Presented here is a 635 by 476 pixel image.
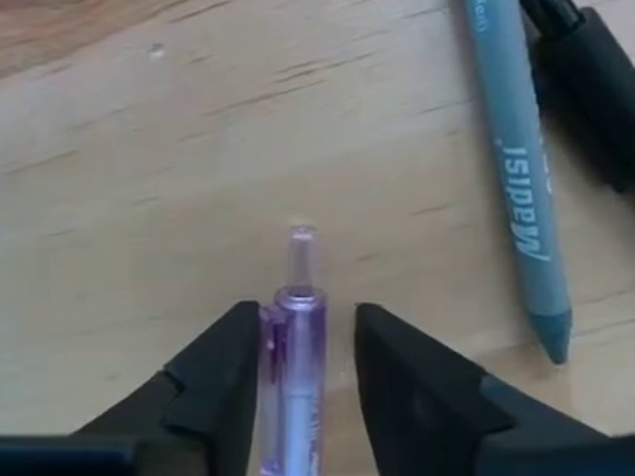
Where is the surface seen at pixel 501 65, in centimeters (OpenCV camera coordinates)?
(2.9, -2.8, 8.9)

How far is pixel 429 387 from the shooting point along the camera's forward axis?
2.88 inches

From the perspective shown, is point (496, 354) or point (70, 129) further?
point (496, 354)

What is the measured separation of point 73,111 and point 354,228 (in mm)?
54

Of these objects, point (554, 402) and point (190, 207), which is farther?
point (554, 402)

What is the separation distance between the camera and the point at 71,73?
0.085m

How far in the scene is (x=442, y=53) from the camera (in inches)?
3.60

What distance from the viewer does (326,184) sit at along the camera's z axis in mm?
97

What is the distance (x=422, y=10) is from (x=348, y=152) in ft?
0.085

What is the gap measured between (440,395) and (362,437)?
0.053 meters

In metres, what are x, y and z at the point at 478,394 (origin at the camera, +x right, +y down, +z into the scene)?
(0.021, 0.020, 0.071)

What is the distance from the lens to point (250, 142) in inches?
3.65

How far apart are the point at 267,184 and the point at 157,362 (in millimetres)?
43

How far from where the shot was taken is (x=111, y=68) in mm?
86

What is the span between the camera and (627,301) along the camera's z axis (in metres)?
0.113

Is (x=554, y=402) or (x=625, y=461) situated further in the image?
(x=554, y=402)

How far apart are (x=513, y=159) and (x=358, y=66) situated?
0.102 ft

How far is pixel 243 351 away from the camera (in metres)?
0.082

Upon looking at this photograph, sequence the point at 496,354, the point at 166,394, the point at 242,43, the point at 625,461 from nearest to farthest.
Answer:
the point at 625,461
the point at 166,394
the point at 242,43
the point at 496,354

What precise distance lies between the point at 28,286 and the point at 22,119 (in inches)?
1.25

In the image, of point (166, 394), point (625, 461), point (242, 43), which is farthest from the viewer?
point (242, 43)

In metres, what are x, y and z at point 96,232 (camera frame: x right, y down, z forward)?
(-0.041, -0.001, 0.095)

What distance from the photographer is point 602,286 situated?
111 mm
